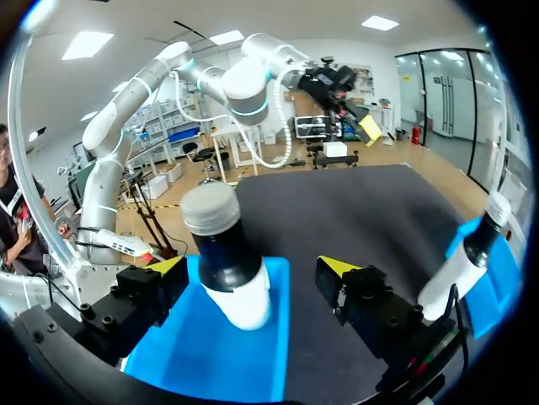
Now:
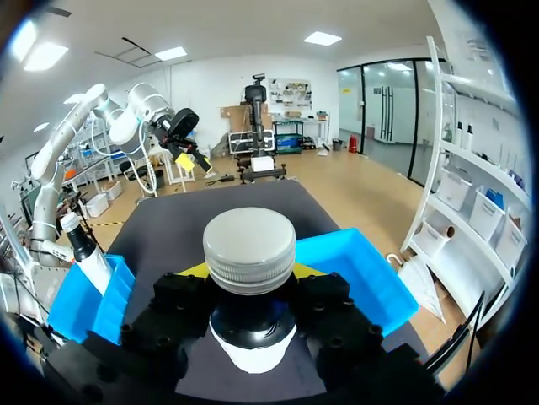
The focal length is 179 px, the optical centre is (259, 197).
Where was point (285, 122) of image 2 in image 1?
hidden
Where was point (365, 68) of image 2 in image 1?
[422, 56]
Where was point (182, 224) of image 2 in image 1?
[321, 208]
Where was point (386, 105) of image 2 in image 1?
[447, 95]
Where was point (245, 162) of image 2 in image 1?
[315, 147]
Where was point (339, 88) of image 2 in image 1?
[399, 75]
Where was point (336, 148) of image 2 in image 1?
[399, 137]
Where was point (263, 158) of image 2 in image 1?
[336, 143]
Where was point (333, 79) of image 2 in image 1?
[393, 66]
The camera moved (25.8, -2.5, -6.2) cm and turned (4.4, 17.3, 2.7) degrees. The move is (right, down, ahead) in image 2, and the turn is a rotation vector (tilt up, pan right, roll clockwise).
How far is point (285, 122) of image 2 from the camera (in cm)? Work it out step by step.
Same point in image 1: hidden, so can't triangulate
Depth by eye ≈ 398.5 cm
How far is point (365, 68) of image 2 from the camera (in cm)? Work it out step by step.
Same point in image 1: (422, 56)
Lens distortion: too large to triangulate
Depth by eye ≈ 279.2 cm
